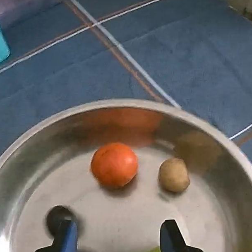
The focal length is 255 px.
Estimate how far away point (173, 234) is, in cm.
10.1
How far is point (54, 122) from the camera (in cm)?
20.3
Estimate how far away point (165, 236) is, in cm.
10.5
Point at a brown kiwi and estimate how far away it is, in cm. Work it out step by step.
Location: (173, 175)
Opposite edges: (173, 157), (173, 194)
Apparent span = 194 − 157 = 37 px
True span ≈ 2.9 cm
Depth = focal length × true span ÷ apparent span = 255 × 2.9 ÷ 37 = 20.0 cm
